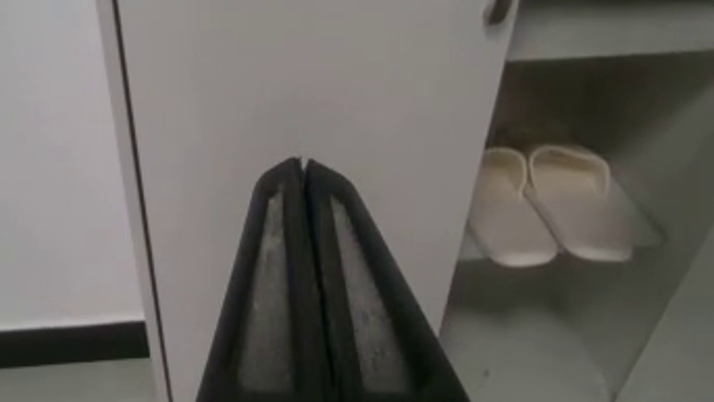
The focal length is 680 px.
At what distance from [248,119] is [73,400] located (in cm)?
58.9

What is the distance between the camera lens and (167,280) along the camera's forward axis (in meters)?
0.477

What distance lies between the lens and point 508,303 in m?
0.862

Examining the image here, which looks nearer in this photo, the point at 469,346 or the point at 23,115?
the point at 23,115

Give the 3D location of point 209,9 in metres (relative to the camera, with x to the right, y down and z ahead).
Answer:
(-0.080, -0.104, 0.368)

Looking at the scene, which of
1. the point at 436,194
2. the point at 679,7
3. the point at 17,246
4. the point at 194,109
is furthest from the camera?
the point at 17,246

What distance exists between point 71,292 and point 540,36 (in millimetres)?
601

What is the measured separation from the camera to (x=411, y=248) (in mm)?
523

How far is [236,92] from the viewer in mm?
404

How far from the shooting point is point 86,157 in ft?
2.293

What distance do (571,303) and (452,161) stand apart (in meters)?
0.433

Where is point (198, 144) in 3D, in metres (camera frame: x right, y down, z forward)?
(-0.098, -0.035, 0.418)

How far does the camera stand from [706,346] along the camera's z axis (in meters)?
0.652

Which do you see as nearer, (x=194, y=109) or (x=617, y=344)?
(x=194, y=109)

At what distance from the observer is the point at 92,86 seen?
652mm

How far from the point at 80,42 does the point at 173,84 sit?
0.295m

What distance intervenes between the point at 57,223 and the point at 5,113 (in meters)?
0.148

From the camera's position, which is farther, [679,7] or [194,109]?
[679,7]

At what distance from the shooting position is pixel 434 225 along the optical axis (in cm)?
51.5

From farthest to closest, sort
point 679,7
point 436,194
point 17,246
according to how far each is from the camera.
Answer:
point 17,246
point 679,7
point 436,194

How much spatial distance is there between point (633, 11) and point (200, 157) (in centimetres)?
37.2

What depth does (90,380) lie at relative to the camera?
850 millimetres

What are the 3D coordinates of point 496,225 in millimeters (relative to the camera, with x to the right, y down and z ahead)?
(124, 23, 653)
